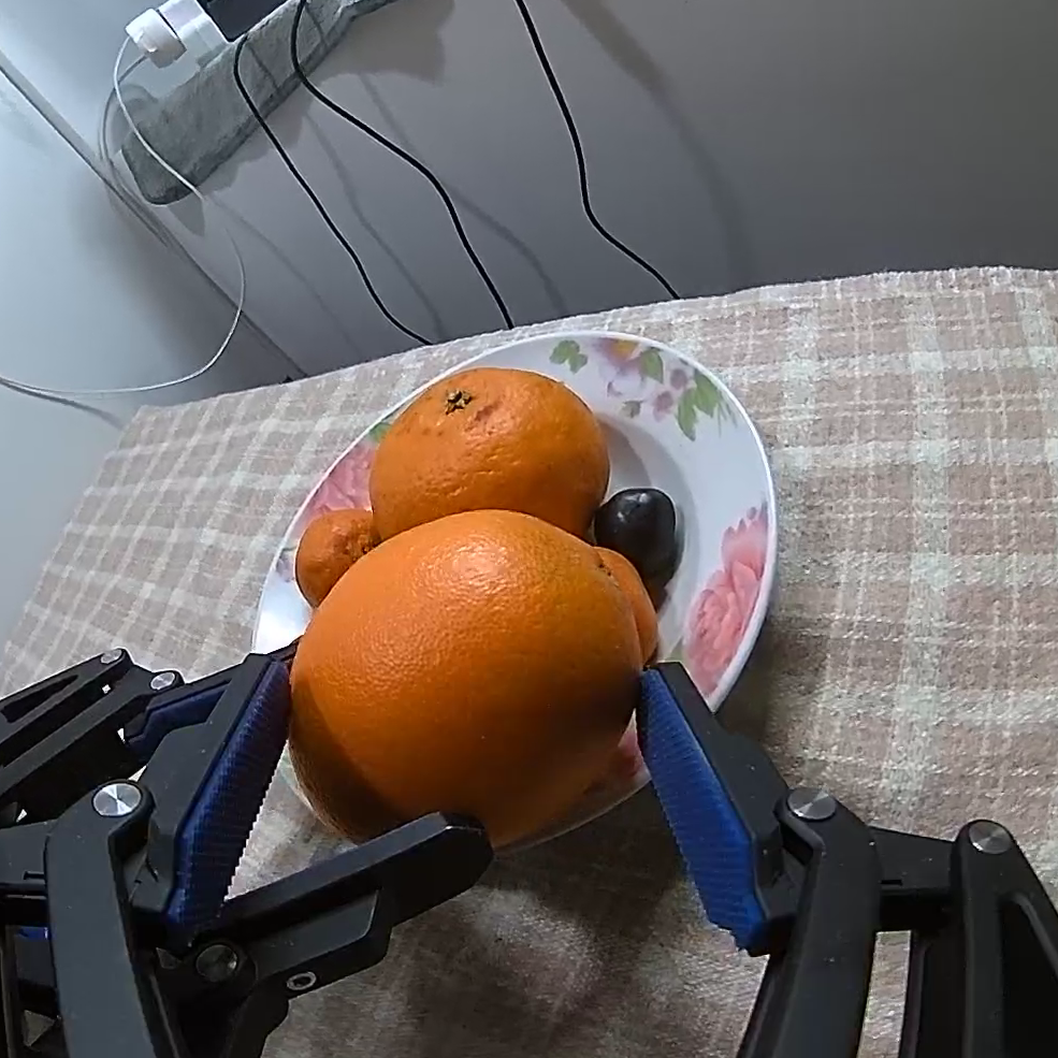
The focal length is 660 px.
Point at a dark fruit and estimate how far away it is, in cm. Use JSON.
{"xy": [640, 518], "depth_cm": 18.1}
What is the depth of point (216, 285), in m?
0.65
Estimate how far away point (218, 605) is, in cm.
31.8
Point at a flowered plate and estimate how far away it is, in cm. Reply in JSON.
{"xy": [676, 425], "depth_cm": 19.4}
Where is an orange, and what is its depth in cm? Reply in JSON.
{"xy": [491, 436], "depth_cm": 18.0}
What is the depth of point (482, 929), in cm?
15.7
